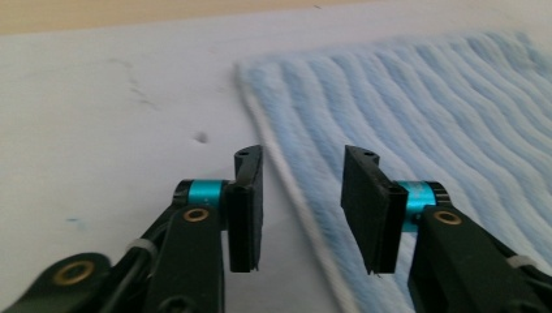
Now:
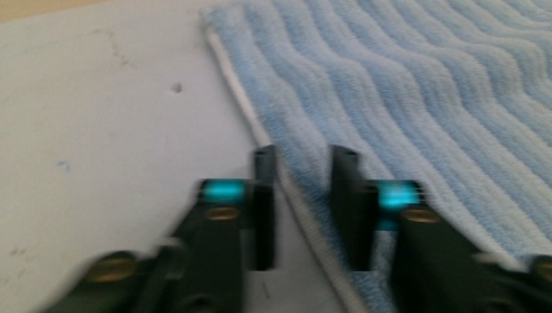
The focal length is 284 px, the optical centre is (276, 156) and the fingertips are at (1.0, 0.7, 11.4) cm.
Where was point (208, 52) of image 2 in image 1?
[245, 109]
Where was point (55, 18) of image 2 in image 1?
[64, 39]
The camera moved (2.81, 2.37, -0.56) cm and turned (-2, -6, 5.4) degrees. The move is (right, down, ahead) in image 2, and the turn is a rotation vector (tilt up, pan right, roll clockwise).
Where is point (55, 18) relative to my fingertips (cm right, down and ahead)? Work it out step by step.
Match in image 1: (64, 39)
Lens distortion: small
With the camera's turn undone = (64, 39) rotated by (2, 6, -5.4) degrees = (95, 54)
Disparity in x = 95 − 55 = 40 px
Pixels from centre = 95 − 276 = -181 px
Depth = (focal length × move right − pixels from centre × move ahead) ÷ disparity = (284 × 2.81 − (-181) × (-0.56)) ÷ 40 = (798.04 − 101.36) ÷ 40 = 696.68 ÷ 40 = 17.4 cm
Right of the camera ≈ -13.7 cm
Down from the camera ≈ -8.5 cm
Offset = (right, down, depth) − fingertips = (-13.7, -8.5, 17.4) − (1.0, 0.7, 11.4) = (-14.7, -9.2, 6.0) cm
If I closed now, would that point be between the fingertips? no
